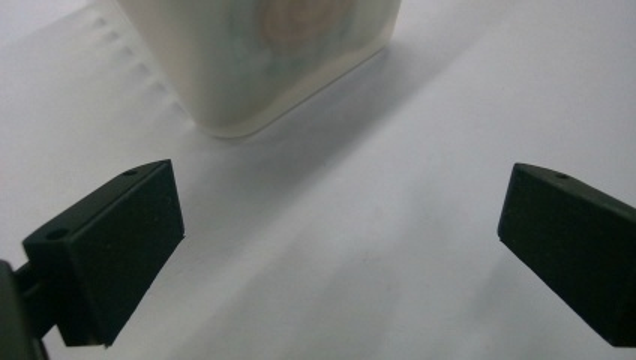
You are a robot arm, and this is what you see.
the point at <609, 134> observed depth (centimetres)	15.8
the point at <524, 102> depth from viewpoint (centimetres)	17.2
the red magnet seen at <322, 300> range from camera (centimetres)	red magnet not found
